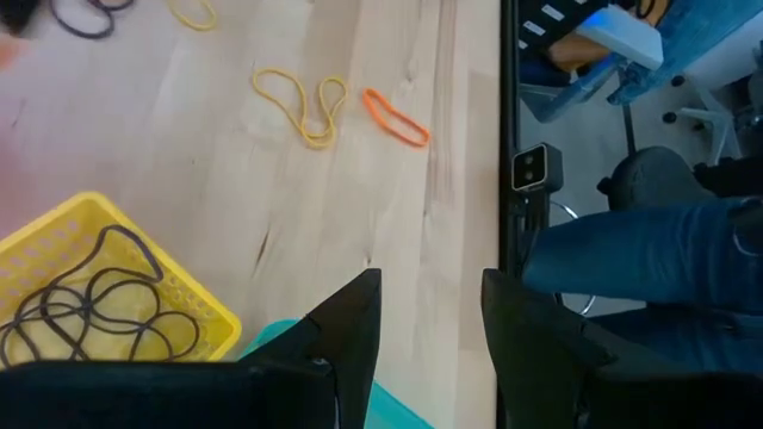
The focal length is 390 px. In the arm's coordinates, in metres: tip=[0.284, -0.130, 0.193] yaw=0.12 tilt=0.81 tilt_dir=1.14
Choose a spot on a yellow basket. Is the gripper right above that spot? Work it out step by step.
Yellow basket: pixel (43, 249)
Spot straight below the gripper: (265, 322)
Gap right in the image ≈ -0.125 m
Gap up in the image ≈ 0.032 m
Image right, in the arm's axes = (cos(yaw), sin(yaw)) = (cos(0.12), sin(0.12)) = (0.993, 0.120)
Image up, in the arm's axes = (-sin(yaw), cos(yaw)) = (-0.120, 0.993)
Move = gap right × image right + gap up × image up = -0.125 × (0.993, 0.120) + 0.032 × (-0.120, 0.993) = (-0.128, 0.017) m
New position = tip + move = (0.284, -0.130) + (-0.128, 0.017) = (0.156, -0.113) m
Distance to move = √((-0.128)² + 0.017²) = 0.129 m
Lined up (within 0.02 m)? 0.129 ≥ 0.02, so no
